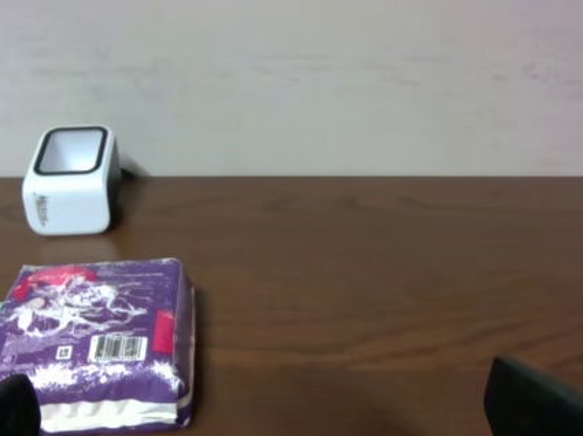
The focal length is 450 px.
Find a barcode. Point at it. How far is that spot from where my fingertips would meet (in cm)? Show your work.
Where the fingertips would meet: pixel (250, 408), depth ≈ 9.5 cm
Barcode: pixel (113, 348), depth ≈ 25.4 cm
Ahead = object depth - fingertip depth = 25.4 - 9.5 = 15.9 cm
Right of the fingertips ≈ -7.9 cm
Down from the fingertips ≈ 2.5 cm
Total distance = sqrt(ahead^2 + right^2 + down^2) = sqrt(15.9^2 + (-7.9)^2 + 2.5^2) = 17.9 cm
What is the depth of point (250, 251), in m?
0.45
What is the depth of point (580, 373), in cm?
30.3
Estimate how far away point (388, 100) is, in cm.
55.2
